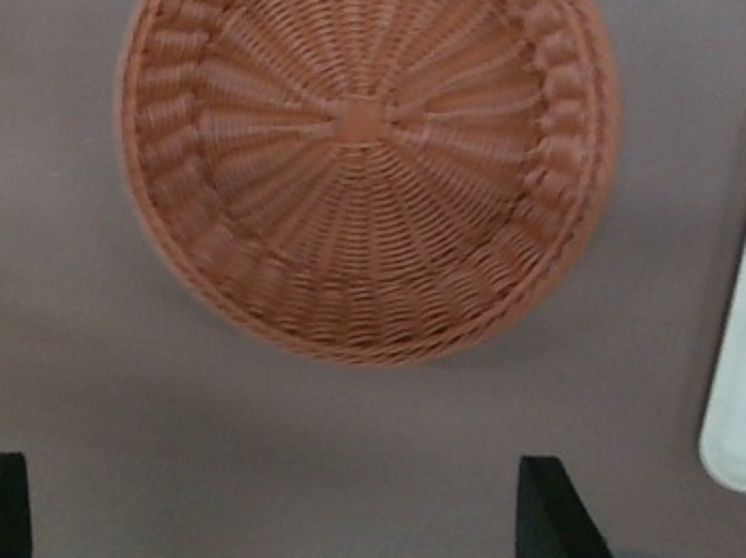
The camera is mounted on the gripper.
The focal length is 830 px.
From the fingertips, how would one move along the gripper's axes to arrive at the wicker basket at (370, 110) in centimeters? No need to be exact.
Answer: right 3, up 5, forward 37
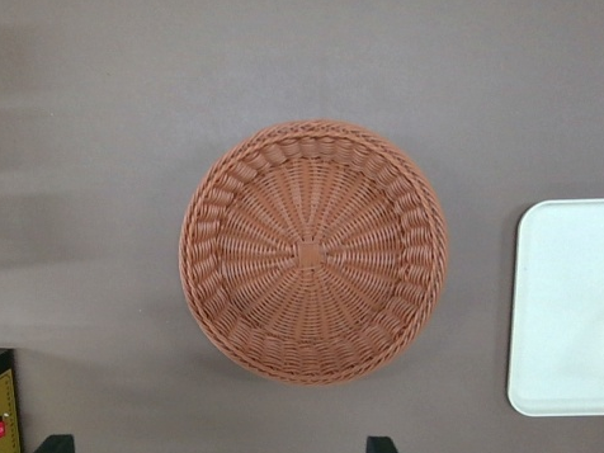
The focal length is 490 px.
From the fingertips, how would one move along the gripper's axes to arrive at the basket at (312, 251) in centimeters? No need to be exact.
Answer: right 8, up 2, forward 43
